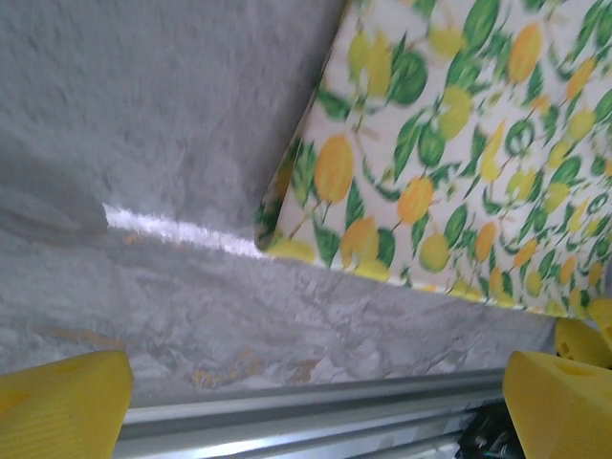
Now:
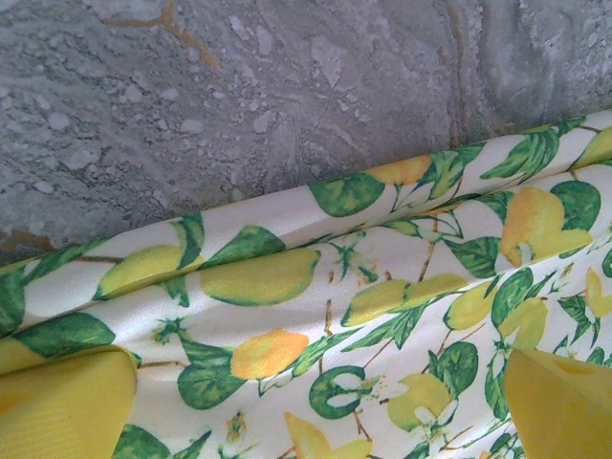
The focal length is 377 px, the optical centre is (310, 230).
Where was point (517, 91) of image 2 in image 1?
out of view
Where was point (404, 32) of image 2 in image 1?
out of view
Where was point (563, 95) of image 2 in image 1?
out of view
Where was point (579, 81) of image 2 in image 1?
out of view
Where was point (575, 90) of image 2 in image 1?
out of view
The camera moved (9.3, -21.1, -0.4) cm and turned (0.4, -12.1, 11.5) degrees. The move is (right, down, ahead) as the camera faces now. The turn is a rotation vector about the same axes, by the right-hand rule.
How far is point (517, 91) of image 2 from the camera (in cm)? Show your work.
In image 1: out of view, so can't triangulate
Estimated depth: about 11.2 cm
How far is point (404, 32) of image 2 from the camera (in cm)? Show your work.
In image 1: out of view, so can't triangulate
Estimated depth: about 9.2 cm
